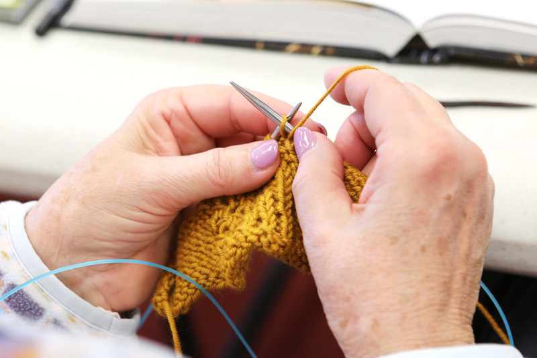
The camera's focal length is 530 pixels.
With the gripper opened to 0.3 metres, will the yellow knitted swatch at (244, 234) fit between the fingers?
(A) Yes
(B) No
(A) Yes
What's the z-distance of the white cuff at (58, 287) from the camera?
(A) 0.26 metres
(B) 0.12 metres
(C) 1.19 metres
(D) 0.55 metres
(A) 0.26 metres
